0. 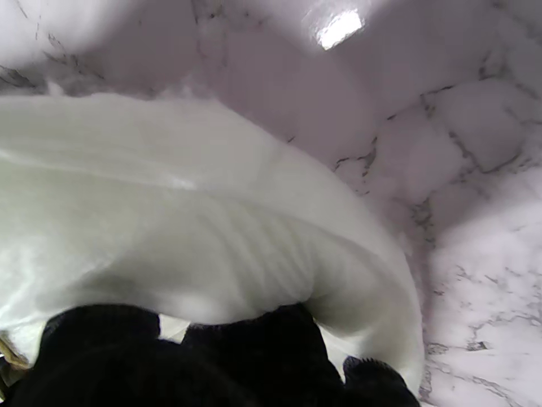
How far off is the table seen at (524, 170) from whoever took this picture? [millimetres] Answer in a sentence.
The distance from the camera to the table seen at (524, 170) is 132 millimeters.
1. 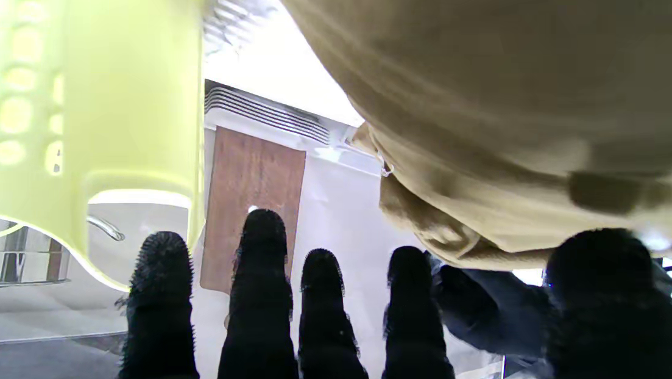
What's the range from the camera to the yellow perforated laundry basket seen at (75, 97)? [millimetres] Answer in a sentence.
From where the picture was taken, the yellow perforated laundry basket seen at (75, 97) is about 168 millimeters away.
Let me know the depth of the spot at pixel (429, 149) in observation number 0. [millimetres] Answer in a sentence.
Along the camera's viewing axis, the spot at pixel (429, 149) in observation number 0 is 139 millimeters out.
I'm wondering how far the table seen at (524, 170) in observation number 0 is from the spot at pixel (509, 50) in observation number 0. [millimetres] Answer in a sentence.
Taking depth into account, the spot at pixel (509, 50) in observation number 0 and the table seen at (524, 170) in observation number 0 are 50 millimeters apart.
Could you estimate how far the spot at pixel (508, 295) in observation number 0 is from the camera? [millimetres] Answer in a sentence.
The scene depth at the spot at pixel (508, 295) in observation number 0 is 170 millimeters.
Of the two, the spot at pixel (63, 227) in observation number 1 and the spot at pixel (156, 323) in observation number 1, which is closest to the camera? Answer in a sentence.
Comparing the spot at pixel (63, 227) in observation number 1 with the spot at pixel (156, 323) in observation number 1, the nearer to the camera is the spot at pixel (156, 323) in observation number 1.
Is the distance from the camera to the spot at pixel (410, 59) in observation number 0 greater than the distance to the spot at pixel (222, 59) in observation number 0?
No
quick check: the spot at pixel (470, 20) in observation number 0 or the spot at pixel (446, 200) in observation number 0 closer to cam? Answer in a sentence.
Comparing how far the spot at pixel (470, 20) in observation number 0 and the spot at pixel (446, 200) in observation number 0 are from the camera, the nearer is the spot at pixel (470, 20) in observation number 0.
